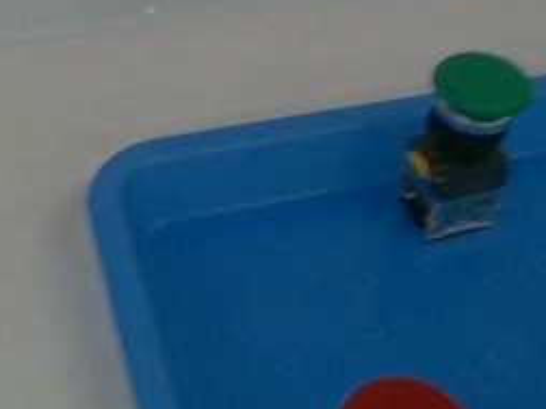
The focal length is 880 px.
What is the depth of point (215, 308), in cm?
35.2
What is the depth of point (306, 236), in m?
0.379
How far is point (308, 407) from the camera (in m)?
0.320
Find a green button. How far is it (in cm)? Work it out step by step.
Pixel: (486, 87)
Endpoints: (436, 87), (531, 87)
Size in pixels = 531 - 436 = 95 px
Physical size: about 3.7 cm
Depth = focal length * physical size / size in pixels = 880 * 3.7 / 95 = 34.3 cm
